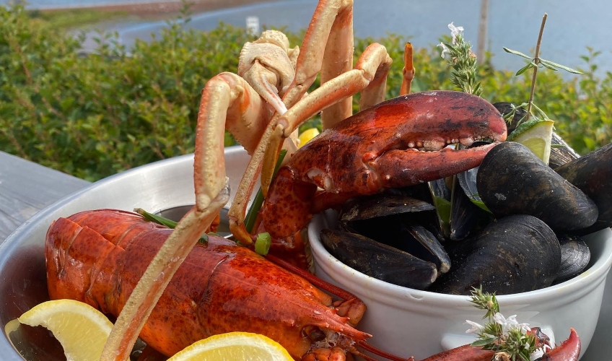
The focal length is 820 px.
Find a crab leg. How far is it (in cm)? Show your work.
Location: (300, 114)
Opposite edges: (228, 215), (379, 45)
Size in the image = √((379 - 228)² + (215 - 45)²) = 227 px
Physical size ≈ 11.4 cm
Depth = focal length · physical size / size in the image = 820 · 11.4 / 227 = 41.2 cm
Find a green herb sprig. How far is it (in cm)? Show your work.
Location: (537, 65)
Opposite edges: (528, 118), (544, 14)
Size in the image = √((544 - 528)² + (118 - 14)²) = 105 px
Physical size ≈ 5.5 cm
Depth = focal length · physical size / size in the image = 820 · 5.5 / 105 = 43.0 cm
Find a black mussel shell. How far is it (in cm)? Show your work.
Location: (504, 259)
Opposite edges: (429, 289), (557, 242)
Size in the image = √((557 - 429)² + (289 - 242)²) = 136 px
Physical size ≈ 6.4 cm
Depth = focal length · physical size / size in the image = 820 · 6.4 / 136 = 38.6 cm
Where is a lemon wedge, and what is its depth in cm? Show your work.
Location: (535, 137)
Opposite edges: (518, 125), (550, 147)
Size in the image = √((550 - 518)² + (147 - 125)²) = 39 px
Physical size ≈ 2.0 cm
Depth = focal length · physical size / size in the image = 820 · 2.0 / 39 = 42.1 cm
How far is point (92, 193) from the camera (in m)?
0.552
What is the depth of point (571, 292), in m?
0.380
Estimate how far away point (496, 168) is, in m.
0.389
